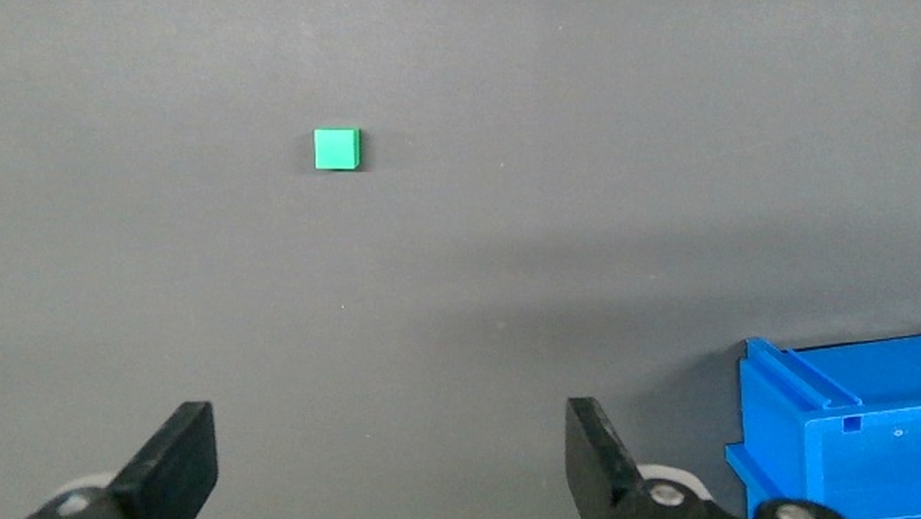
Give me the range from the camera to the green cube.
0.560 m
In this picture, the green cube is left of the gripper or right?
left
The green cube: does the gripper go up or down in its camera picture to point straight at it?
up
